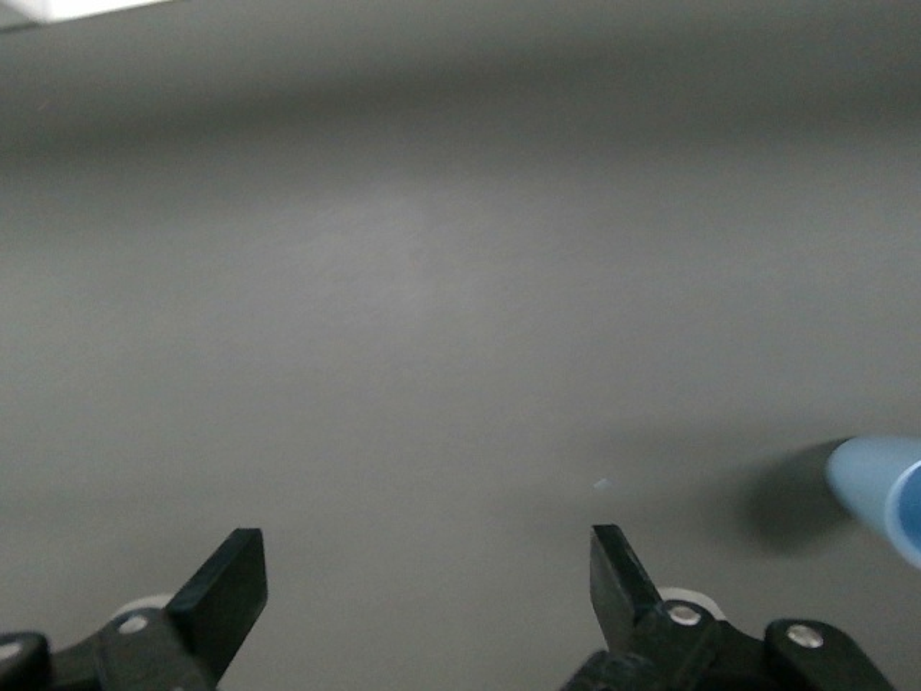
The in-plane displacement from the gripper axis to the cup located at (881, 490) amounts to 28.3cm to the right and 4.6cm down.
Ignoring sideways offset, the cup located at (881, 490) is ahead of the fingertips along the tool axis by 19.5cm.
